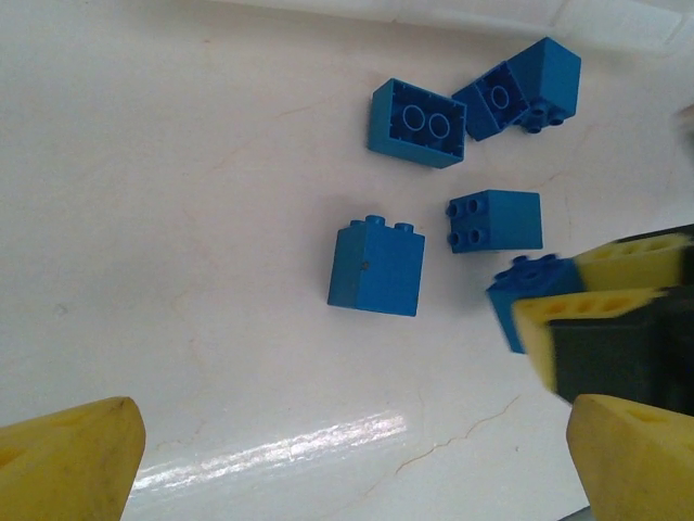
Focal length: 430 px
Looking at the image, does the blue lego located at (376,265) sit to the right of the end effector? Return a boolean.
true

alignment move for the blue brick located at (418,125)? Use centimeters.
It needs 3.3 centimetres right and 4.0 centimetres up.

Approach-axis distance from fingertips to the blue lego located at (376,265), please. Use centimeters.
10.0 centimetres more.

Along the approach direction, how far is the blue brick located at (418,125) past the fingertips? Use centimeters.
15.7 centimetres.

